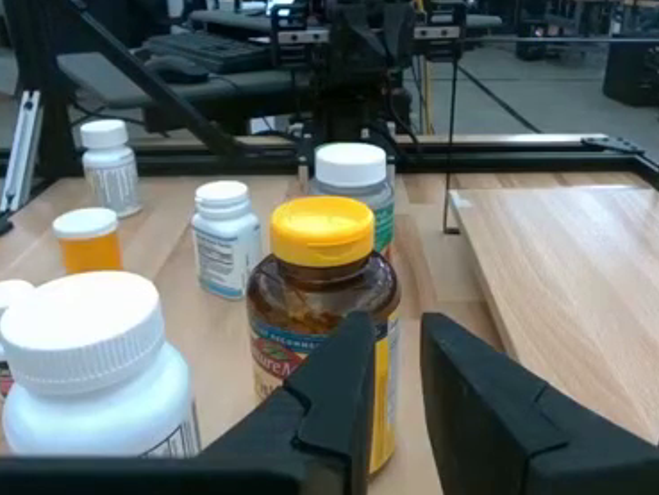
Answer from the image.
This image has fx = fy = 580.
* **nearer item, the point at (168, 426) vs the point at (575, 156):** The point at (168, 426).
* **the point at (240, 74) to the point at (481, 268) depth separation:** 62.3 cm.
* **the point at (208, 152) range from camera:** 77.6 cm.
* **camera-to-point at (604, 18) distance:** 412.8 cm.
